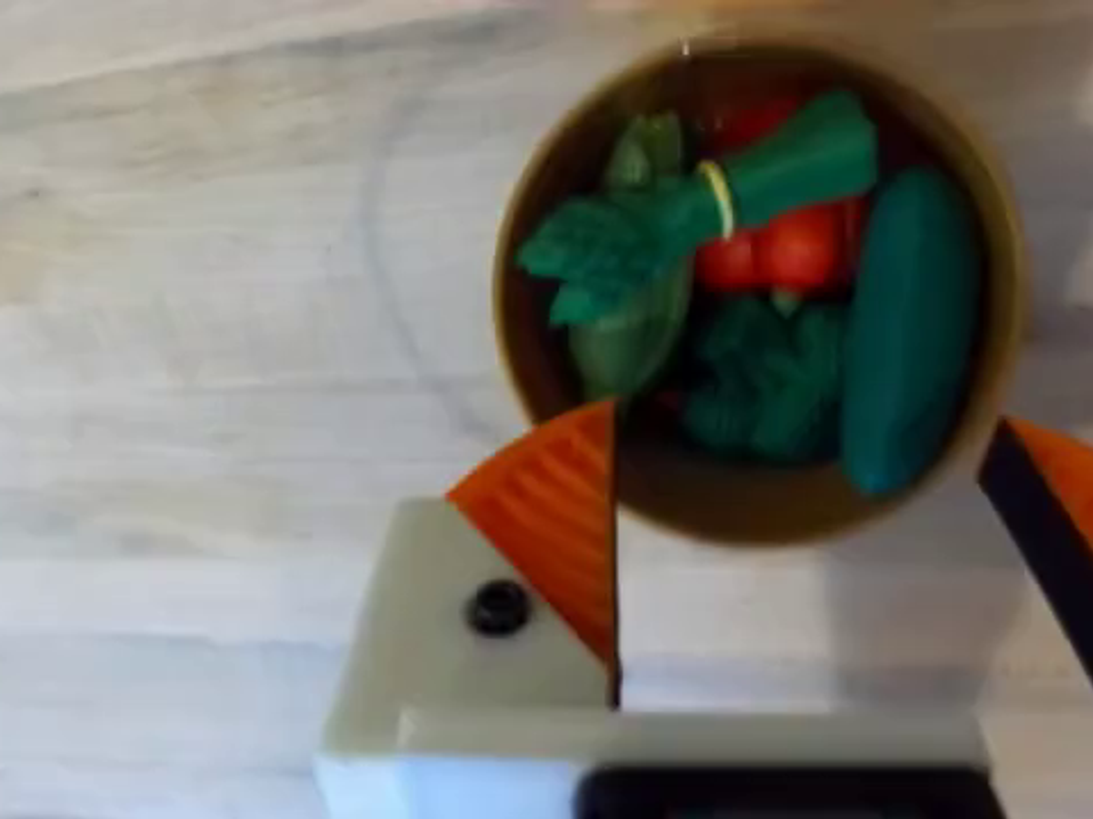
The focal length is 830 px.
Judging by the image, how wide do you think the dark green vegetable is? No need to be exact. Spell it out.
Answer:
three centimetres
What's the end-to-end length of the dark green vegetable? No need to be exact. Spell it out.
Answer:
eight centimetres
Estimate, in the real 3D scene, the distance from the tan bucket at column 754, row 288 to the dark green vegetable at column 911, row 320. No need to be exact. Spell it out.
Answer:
five centimetres
